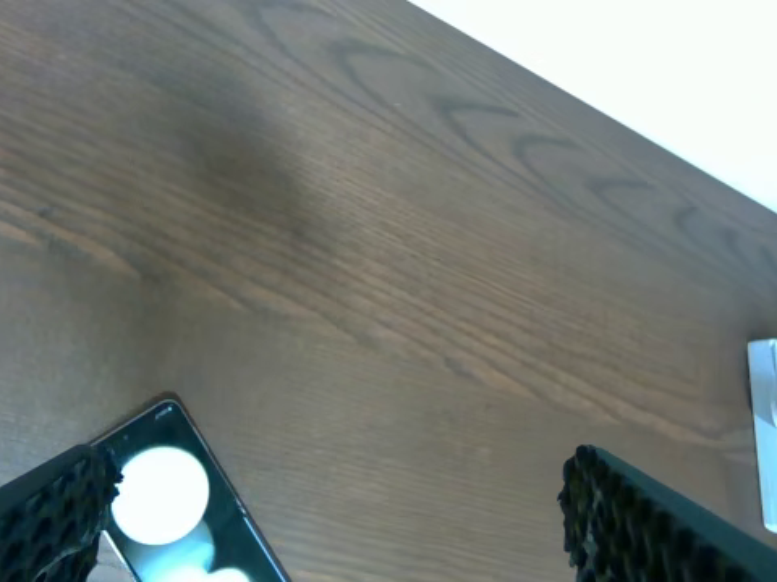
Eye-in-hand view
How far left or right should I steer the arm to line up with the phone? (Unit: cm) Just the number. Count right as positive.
-7.2
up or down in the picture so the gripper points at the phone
down
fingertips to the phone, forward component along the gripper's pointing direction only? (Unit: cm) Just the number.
14.9
